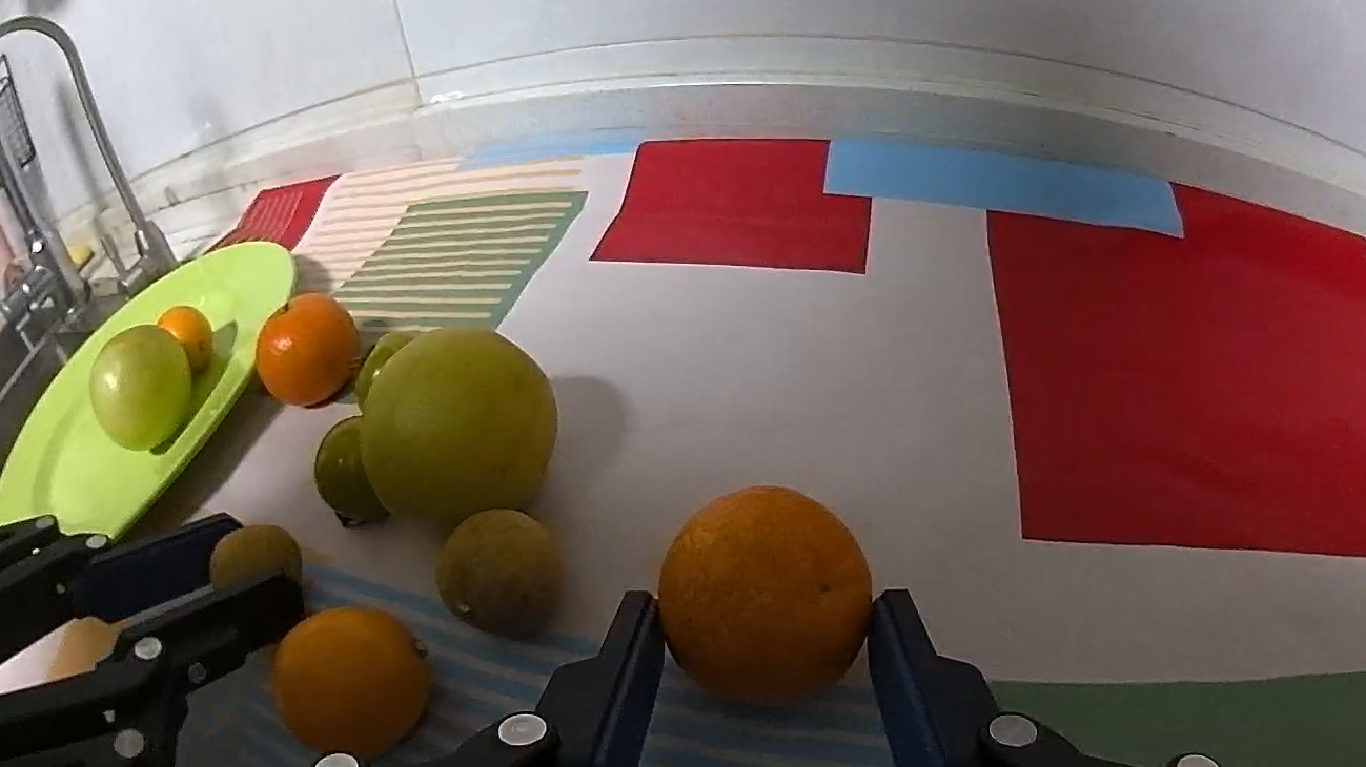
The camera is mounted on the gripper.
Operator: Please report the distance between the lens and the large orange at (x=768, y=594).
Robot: 0.108 m
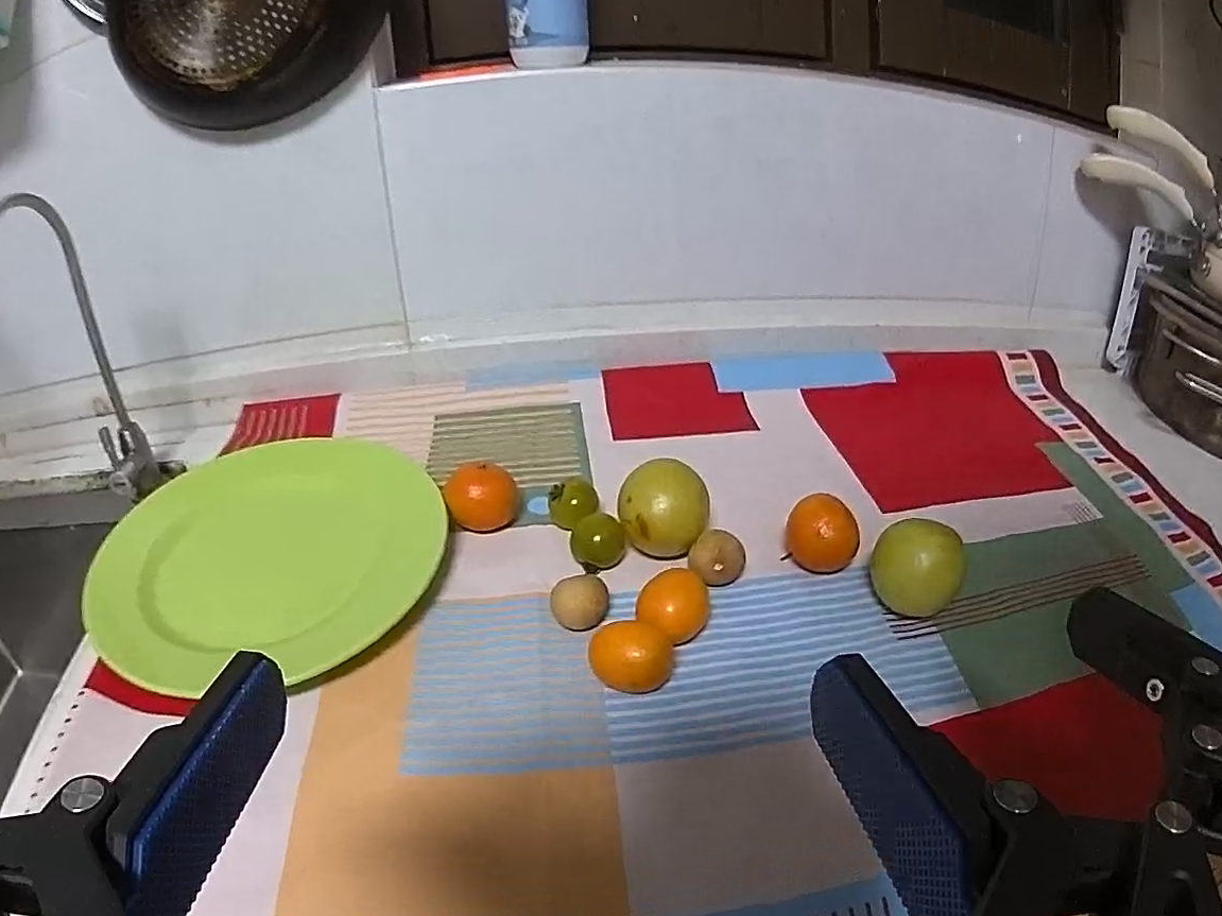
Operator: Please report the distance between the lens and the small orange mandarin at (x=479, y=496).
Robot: 0.356 m
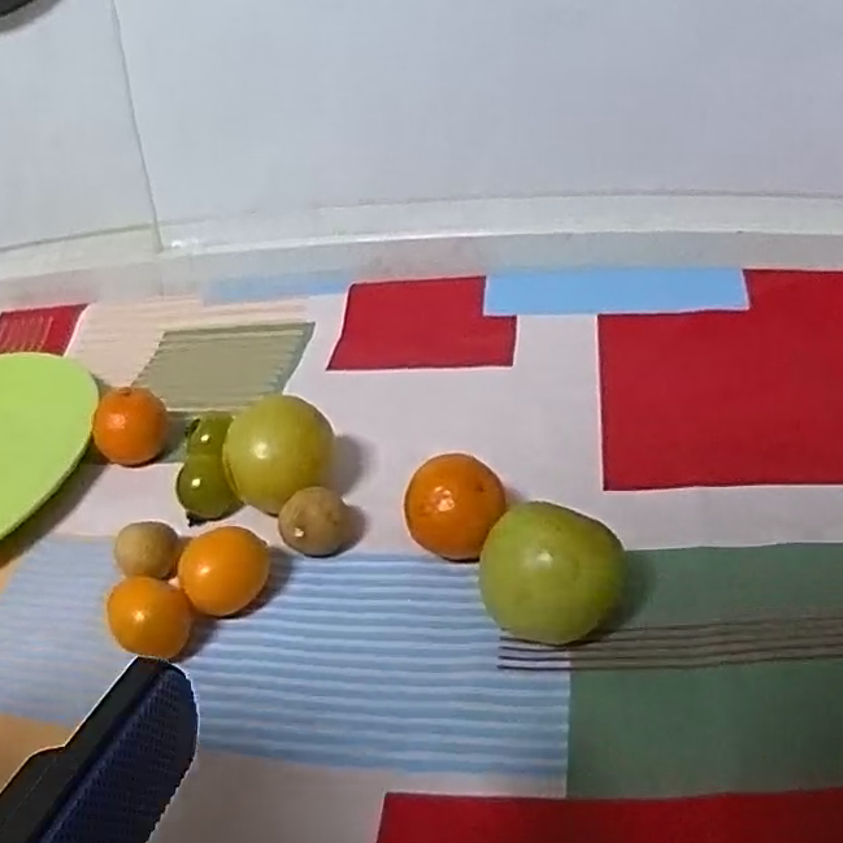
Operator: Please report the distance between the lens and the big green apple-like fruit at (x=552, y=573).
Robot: 0.255 m
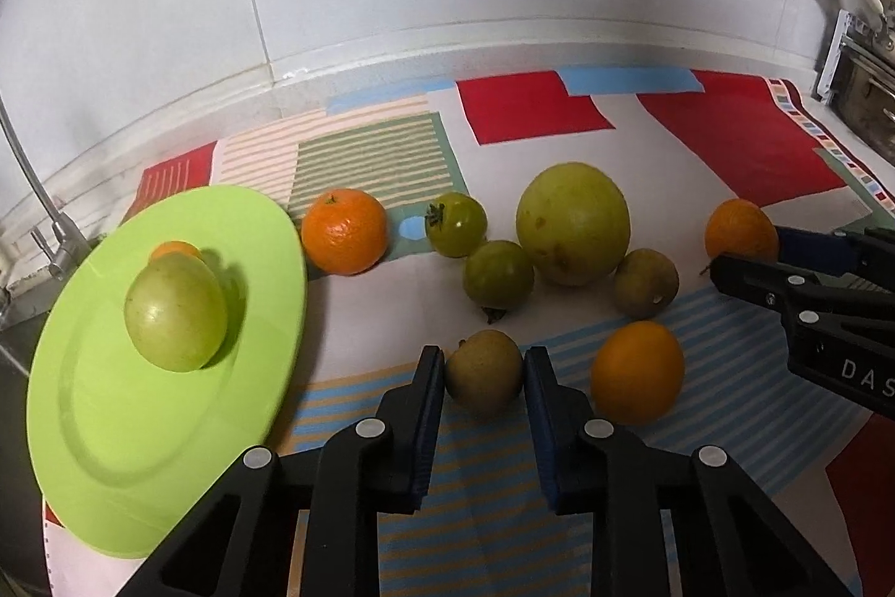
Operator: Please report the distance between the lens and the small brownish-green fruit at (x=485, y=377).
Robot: 0.109 m
